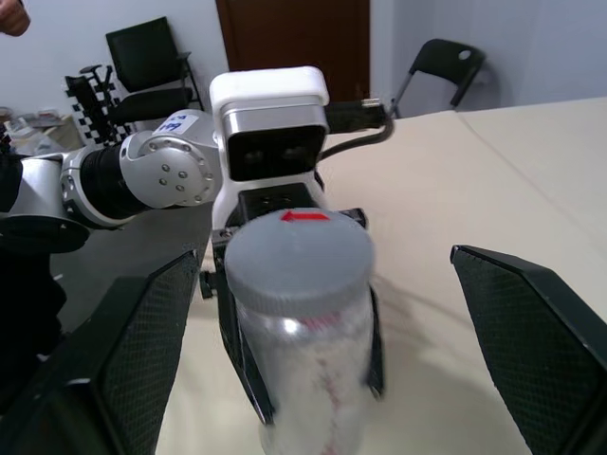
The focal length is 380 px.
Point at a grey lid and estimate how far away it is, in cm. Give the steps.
Position in the image: (296, 267)
Edges: (225, 263), (372, 263)
Apparent size = 372 − 225 = 147 px
Physical size ≈ 4.3 cm
Depth = focal length × physical size / apparent size = 380 × 4.3 / 147 = 11.1 cm
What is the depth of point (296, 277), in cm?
10.1
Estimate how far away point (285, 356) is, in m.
0.105
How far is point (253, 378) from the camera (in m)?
0.125
